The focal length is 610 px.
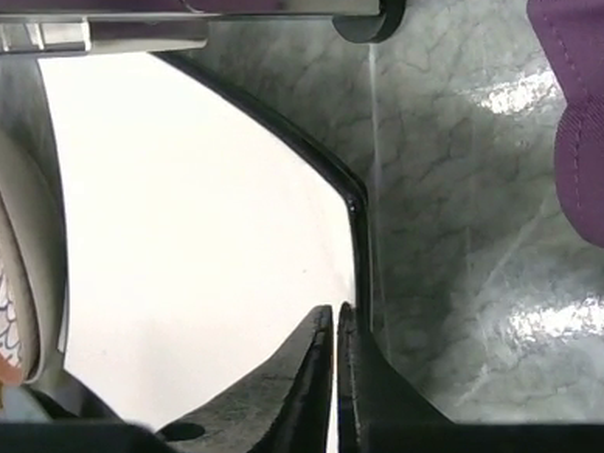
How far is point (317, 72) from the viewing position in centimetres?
19.5

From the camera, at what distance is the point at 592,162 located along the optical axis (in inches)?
4.79

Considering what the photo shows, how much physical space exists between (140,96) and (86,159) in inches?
2.80

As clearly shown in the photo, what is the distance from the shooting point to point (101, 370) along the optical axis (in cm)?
35.9

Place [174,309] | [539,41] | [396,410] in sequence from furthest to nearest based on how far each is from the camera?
[174,309]
[539,41]
[396,410]

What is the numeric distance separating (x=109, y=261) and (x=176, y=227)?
7.4cm

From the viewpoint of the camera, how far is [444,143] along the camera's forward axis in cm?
16.4

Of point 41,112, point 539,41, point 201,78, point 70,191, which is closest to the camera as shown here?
point 539,41

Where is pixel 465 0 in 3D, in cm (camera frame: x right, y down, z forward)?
(4.0, -5.6, 14.9)

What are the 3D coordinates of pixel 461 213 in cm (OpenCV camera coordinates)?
(4.4, -0.4, 16.5)

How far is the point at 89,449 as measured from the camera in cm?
3.5

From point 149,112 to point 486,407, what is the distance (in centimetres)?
16.8

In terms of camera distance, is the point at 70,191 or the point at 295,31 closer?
the point at 295,31

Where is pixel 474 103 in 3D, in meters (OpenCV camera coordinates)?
(0.044, -0.032, 0.154)

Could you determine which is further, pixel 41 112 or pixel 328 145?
pixel 41 112

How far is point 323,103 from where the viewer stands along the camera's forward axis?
0.196m

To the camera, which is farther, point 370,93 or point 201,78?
point 201,78

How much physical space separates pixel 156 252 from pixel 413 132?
151 millimetres

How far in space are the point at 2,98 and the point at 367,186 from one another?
33.4 cm

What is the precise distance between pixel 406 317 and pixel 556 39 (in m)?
0.099

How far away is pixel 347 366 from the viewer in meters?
0.102

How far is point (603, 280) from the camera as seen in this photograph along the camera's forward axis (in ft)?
0.455

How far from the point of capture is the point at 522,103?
5.66 inches
